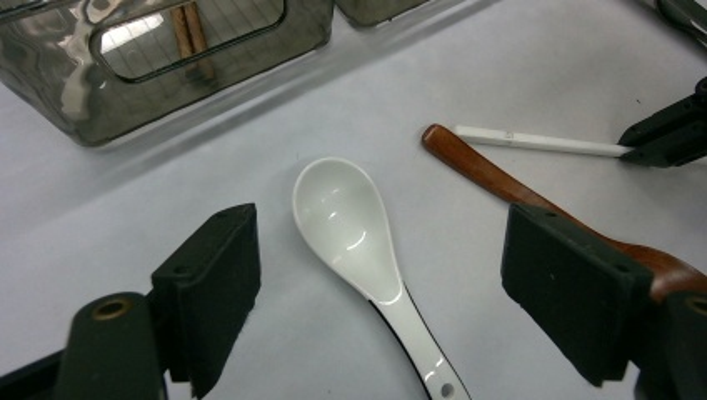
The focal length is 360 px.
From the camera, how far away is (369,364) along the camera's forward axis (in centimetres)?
16.2

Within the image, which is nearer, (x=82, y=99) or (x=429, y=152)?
(x=82, y=99)

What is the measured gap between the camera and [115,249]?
165mm

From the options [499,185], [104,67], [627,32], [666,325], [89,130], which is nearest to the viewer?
[666,325]

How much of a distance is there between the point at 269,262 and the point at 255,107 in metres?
0.087

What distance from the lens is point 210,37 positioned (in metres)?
0.207

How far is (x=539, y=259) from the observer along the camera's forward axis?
0.084 metres

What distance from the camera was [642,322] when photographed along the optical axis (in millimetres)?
65

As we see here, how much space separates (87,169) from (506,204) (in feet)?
0.711

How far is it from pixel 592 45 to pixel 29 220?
345 millimetres

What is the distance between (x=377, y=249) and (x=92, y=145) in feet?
0.490

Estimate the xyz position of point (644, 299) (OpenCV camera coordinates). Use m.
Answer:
(0.052, 0.018, 0.064)

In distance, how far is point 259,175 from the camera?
18.6cm

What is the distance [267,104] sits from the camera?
20.1 centimetres

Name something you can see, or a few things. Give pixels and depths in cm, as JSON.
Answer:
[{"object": "white ceramic spoon", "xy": [350, 225], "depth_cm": 18.1}]

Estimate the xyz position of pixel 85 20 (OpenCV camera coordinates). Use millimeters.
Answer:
(-93, -63, 126)

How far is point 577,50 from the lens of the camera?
243mm
